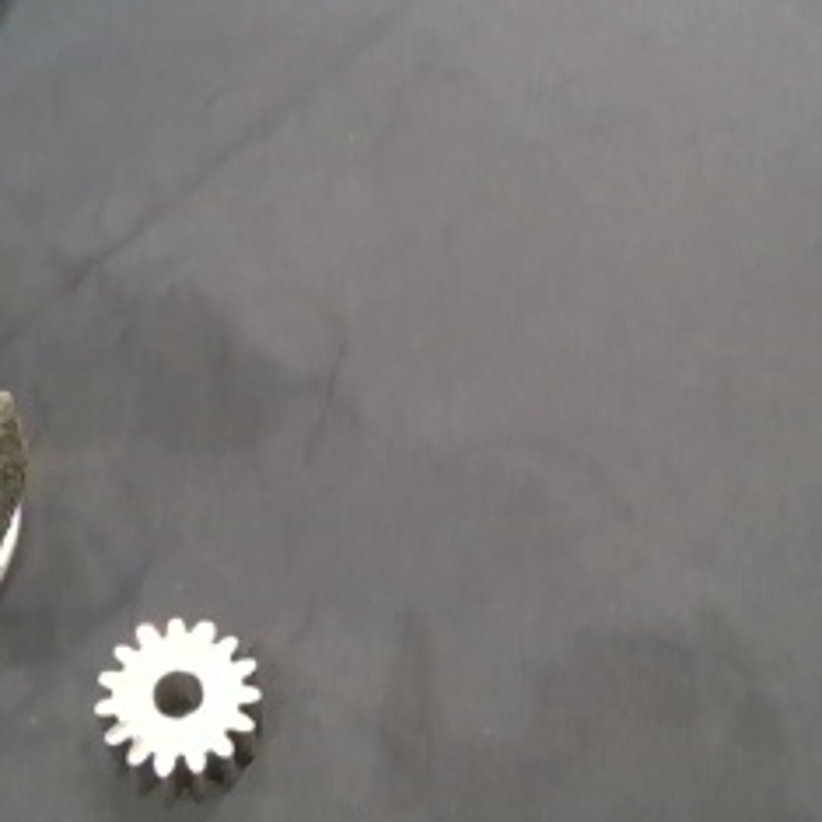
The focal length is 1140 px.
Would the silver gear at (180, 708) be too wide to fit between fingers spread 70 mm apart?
Nope
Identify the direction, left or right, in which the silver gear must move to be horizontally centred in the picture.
right
